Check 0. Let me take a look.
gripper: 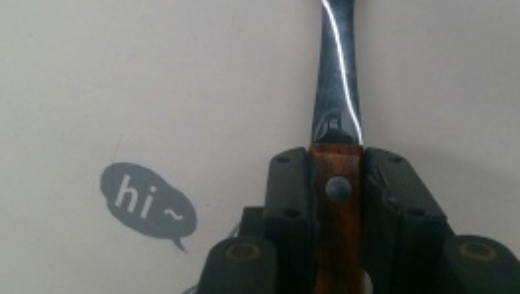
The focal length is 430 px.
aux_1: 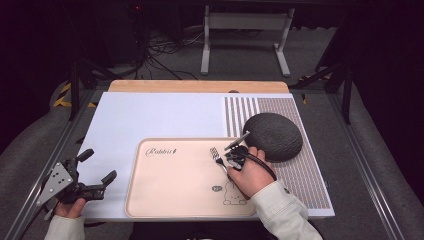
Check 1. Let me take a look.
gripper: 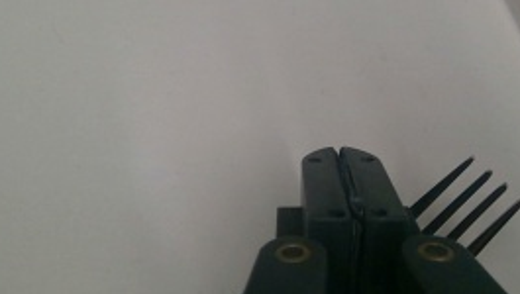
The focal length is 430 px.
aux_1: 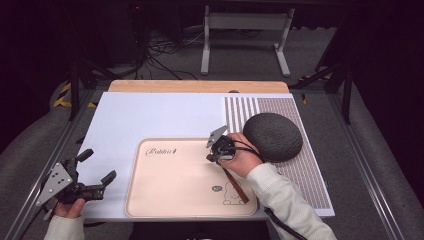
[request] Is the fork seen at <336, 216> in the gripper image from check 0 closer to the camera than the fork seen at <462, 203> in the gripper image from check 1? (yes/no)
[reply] yes
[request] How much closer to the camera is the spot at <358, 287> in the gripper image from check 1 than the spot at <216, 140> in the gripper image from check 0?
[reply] 0.055 m
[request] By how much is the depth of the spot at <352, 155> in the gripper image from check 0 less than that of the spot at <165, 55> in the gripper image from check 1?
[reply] 0.053 m
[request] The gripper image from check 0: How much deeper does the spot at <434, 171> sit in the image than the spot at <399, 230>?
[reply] around 0.044 m
